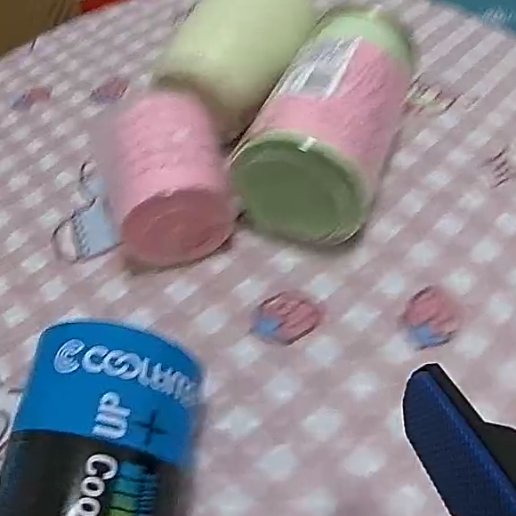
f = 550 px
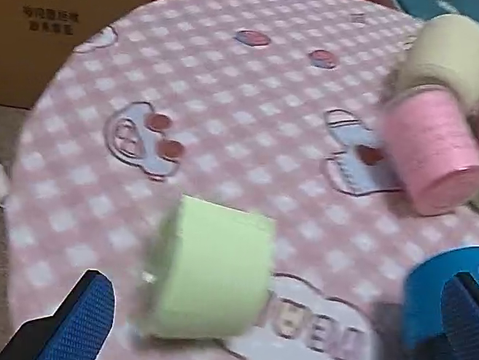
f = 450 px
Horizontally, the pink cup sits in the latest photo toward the right.
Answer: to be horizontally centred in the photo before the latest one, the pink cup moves right.
